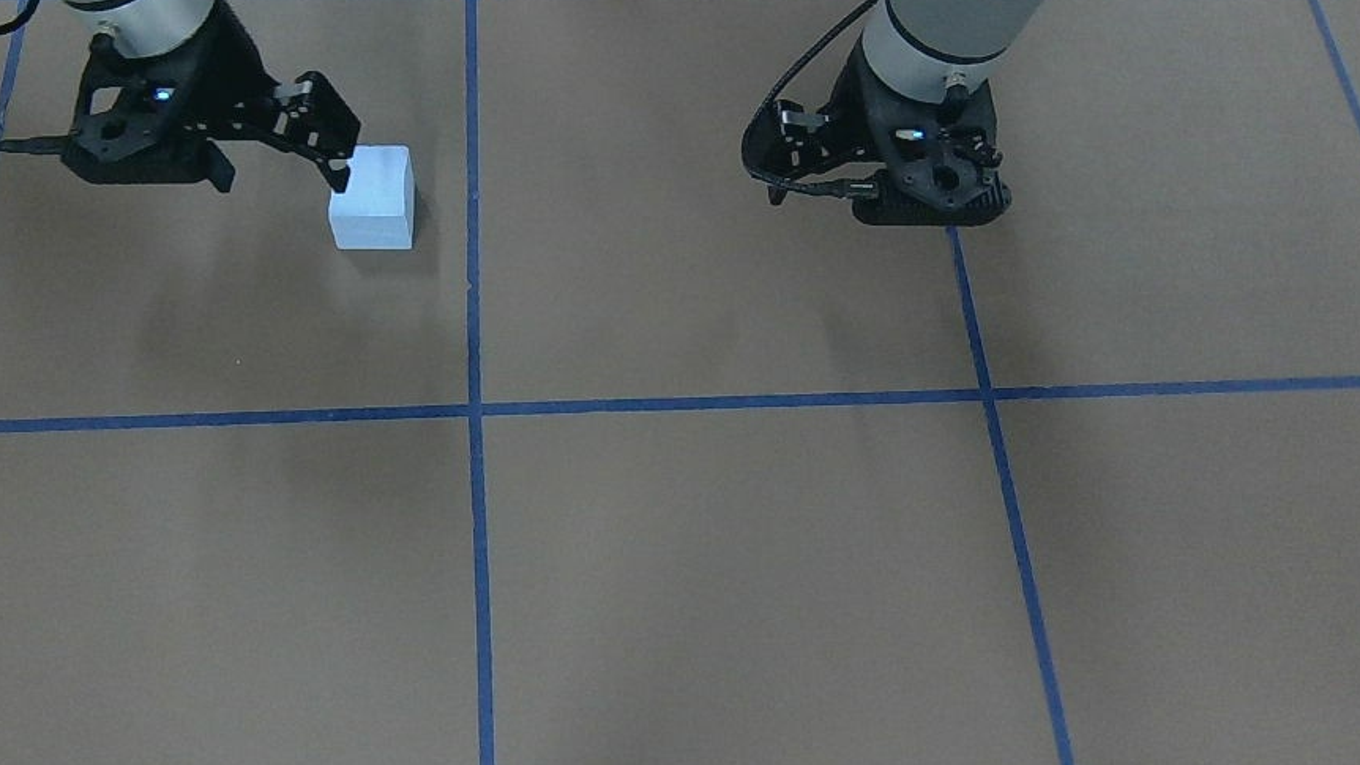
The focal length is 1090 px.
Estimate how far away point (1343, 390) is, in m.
0.878
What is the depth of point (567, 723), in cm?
74.7
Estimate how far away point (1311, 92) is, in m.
0.997
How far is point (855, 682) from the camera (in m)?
0.769
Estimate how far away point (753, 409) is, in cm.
84.6
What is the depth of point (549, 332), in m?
0.863
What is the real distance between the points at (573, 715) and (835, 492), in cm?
25.3
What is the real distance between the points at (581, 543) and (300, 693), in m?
0.220
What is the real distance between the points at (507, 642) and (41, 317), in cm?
43.7
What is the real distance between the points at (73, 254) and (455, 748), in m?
0.482
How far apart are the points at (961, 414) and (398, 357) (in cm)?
44.2
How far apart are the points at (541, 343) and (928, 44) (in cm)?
38.7
